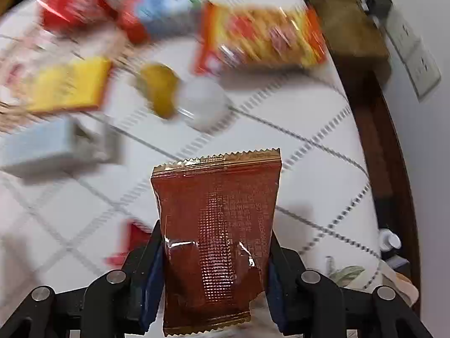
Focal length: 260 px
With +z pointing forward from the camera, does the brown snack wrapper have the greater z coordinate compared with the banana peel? No
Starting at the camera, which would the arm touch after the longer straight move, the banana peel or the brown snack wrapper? The banana peel
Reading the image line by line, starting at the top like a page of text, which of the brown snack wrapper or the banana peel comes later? The brown snack wrapper
